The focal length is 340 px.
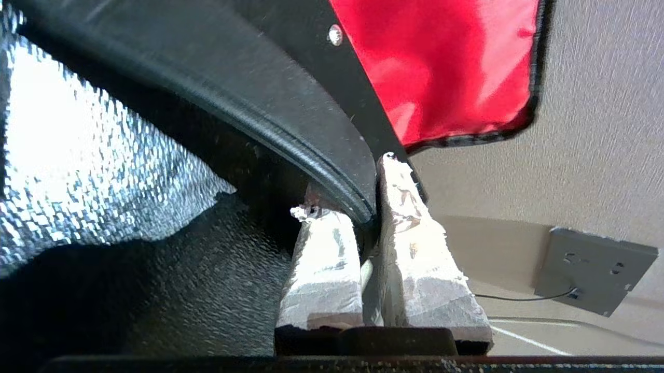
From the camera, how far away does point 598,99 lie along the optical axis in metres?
0.263

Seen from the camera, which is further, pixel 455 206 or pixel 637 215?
pixel 455 206

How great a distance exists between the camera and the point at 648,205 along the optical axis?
317mm

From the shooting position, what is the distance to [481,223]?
44.0 centimetres

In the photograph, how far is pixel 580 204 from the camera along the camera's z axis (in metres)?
0.351

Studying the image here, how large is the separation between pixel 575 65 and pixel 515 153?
10.2cm

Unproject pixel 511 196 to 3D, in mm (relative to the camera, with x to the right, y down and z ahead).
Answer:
(203, 8, 381)

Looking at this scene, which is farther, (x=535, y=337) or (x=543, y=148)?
(x=535, y=337)

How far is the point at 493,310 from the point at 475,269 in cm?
13.6

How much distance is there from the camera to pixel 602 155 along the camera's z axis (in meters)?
0.298

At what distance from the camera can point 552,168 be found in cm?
33.0

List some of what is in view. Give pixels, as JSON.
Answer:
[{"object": "case handle", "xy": [291, 129]}]

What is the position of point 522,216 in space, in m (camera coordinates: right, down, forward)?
(0.226, 0.032, 0.398)

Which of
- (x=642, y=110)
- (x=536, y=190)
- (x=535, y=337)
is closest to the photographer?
(x=642, y=110)

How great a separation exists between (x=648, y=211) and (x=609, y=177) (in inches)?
2.27

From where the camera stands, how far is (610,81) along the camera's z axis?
0.250 metres

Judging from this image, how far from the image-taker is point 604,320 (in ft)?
1.605

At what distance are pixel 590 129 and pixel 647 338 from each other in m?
0.394
